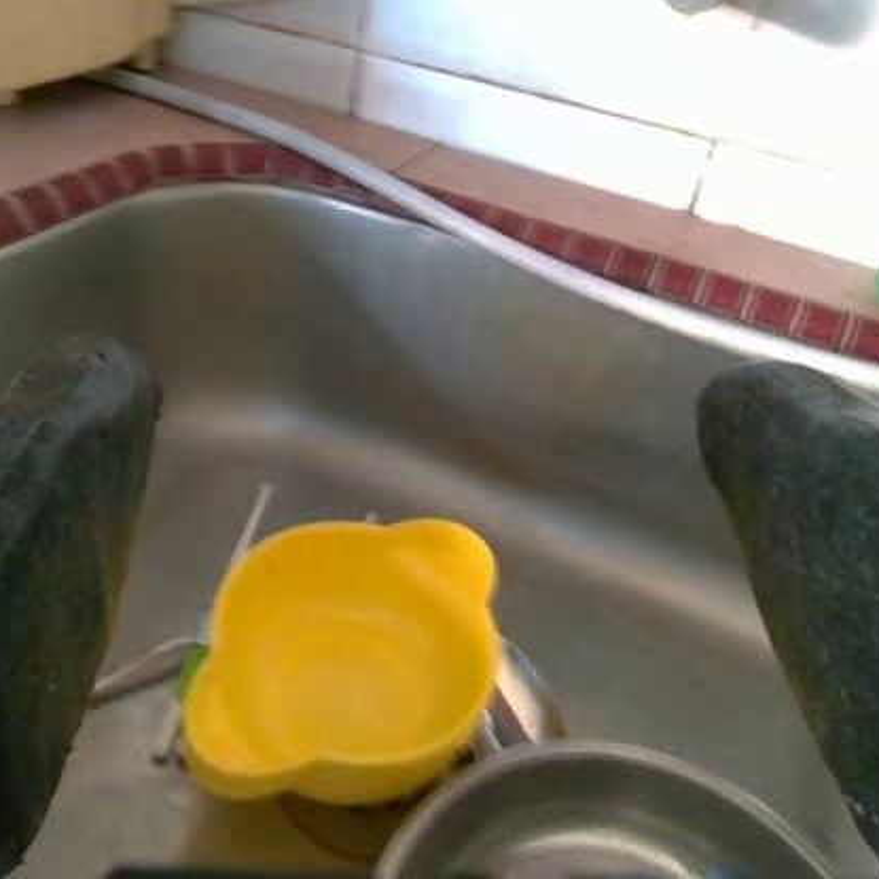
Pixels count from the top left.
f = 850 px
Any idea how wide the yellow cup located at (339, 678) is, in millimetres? Approximately 110 millimetres
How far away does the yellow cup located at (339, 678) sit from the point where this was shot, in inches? Approximately 12.1 inches
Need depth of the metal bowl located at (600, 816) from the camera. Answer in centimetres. Approximately 29.3 centimetres
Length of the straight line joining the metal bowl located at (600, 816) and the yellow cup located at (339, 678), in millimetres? Approximately 102 millimetres
